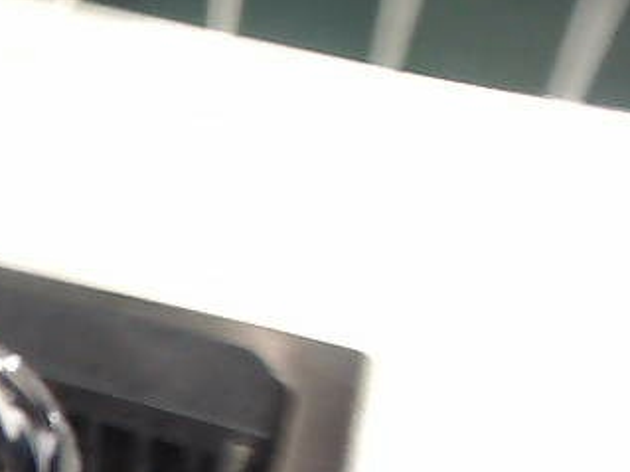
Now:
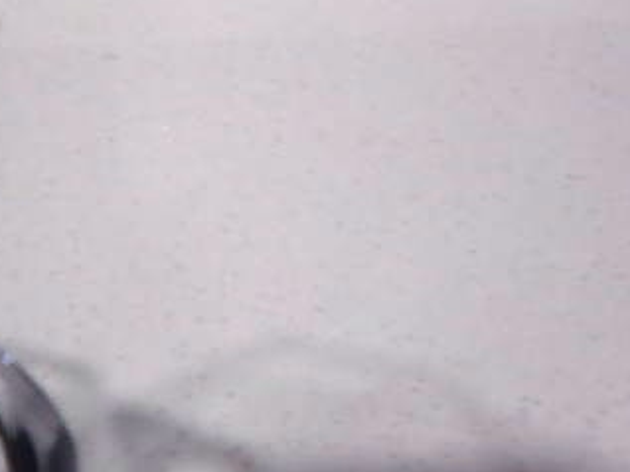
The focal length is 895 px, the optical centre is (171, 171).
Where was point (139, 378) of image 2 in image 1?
out of view
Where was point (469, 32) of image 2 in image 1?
out of view
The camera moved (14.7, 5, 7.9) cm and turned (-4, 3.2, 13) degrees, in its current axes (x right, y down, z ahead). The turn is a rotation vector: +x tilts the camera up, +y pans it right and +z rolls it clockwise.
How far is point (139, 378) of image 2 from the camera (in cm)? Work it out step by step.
Same point in image 1: out of view, so can't triangulate
Estimated depth ~ 19.1 cm
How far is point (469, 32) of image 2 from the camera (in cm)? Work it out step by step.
Same point in image 1: out of view, so can't triangulate
Estimated depth ~ 27.2 cm
